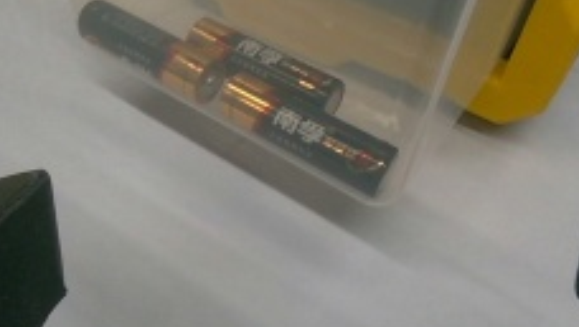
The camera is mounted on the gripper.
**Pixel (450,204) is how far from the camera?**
The scene depth at pixel (450,204) is 17.6 cm.

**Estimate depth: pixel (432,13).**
Looking through the camera, pixel (432,13) is about 10.2 cm away.

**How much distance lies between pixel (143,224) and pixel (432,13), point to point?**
A string stretched from pixel (143,224) to pixel (432,13) would measure 10.0 cm.

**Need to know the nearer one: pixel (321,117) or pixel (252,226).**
In the comparison between pixel (321,117) and pixel (252,226), the closer to the camera is pixel (321,117).

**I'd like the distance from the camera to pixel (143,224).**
In camera coordinates, pixel (143,224) has a depth of 15.9 cm.

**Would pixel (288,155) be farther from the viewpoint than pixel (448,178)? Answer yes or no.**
no

